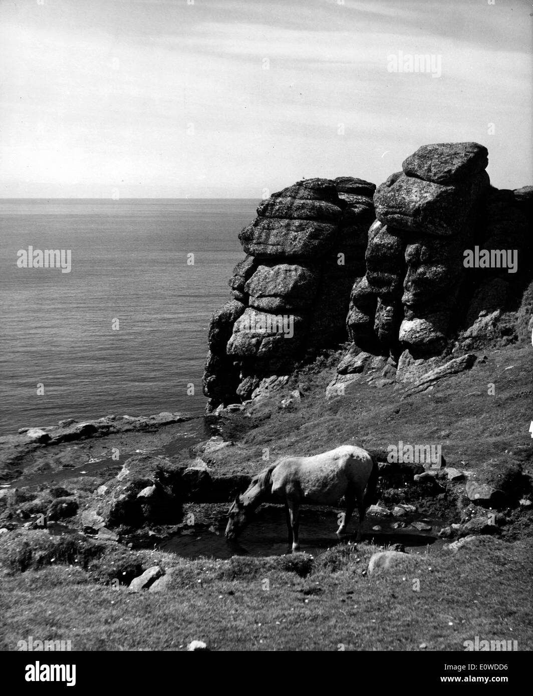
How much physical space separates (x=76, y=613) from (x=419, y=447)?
21.2 m

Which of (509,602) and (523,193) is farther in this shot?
(523,193)

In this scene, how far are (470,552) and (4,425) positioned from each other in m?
55.4

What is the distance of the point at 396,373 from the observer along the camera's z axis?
172 ft

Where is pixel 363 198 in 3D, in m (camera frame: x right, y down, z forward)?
(9.75, -15.04, 63.00)

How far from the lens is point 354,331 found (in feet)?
191

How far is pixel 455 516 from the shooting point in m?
27.0

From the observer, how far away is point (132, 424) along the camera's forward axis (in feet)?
186

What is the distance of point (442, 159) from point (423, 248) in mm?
7397

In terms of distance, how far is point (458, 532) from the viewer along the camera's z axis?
24.9 m

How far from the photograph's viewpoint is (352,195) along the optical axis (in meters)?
63.8

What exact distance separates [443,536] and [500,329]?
28.1 metres

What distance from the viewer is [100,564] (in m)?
23.0

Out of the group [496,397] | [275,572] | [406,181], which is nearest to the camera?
[275,572]

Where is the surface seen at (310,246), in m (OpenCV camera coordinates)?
(4.26, -9.90, 60.81)

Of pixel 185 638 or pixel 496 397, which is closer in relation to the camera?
pixel 185 638

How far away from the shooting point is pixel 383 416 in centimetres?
4262

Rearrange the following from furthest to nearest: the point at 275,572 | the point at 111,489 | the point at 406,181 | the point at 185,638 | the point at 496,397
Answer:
the point at 406,181 > the point at 496,397 > the point at 111,489 > the point at 275,572 > the point at 185,638

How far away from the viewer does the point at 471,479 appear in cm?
2880

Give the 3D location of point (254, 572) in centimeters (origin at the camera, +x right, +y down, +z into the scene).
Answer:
(-42, 764, 2130)

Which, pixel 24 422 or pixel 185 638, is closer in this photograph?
pixel 185 638

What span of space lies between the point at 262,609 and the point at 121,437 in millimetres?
37312

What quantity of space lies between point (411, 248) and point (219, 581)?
37523mm
